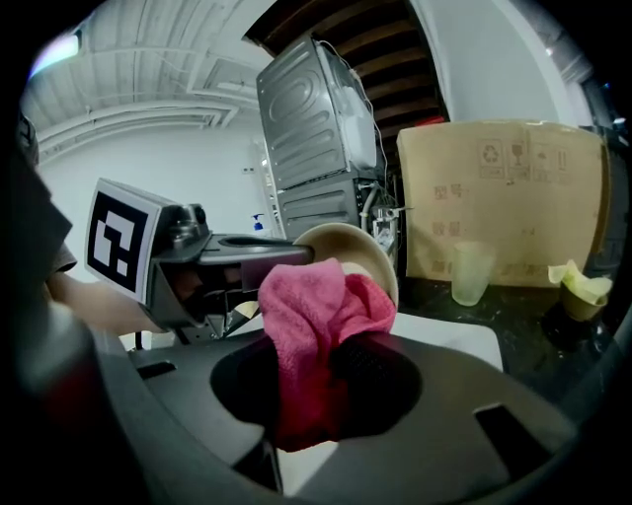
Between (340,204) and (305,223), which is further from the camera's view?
(305,223)

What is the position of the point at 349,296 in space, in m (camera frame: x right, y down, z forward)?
(0.022, 0.032, 0.097)

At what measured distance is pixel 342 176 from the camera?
579mm

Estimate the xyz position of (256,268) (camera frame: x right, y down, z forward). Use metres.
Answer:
(-0.047, 0.015, 0.110)

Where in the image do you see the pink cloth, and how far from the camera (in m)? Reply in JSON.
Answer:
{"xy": [314, 308], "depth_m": 0.084}

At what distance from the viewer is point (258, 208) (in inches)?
88.90

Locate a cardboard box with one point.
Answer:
[504, 196]

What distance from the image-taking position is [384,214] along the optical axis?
0.824 ft

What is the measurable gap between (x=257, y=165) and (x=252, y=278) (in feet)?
8.708

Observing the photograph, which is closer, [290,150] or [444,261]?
[444,261]

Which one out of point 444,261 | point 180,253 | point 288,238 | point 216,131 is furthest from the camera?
point 216,131

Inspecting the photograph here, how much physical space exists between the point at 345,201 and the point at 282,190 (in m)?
0.397

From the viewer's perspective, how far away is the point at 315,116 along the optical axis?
1.738 ft

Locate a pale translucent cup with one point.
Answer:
(468, 274)

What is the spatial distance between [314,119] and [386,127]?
153.9 cm

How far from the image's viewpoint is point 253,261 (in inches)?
4.22

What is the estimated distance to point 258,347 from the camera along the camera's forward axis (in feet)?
0.198

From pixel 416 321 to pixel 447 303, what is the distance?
74mm

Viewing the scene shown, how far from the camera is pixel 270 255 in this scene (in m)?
0.116

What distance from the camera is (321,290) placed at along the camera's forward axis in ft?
0.301
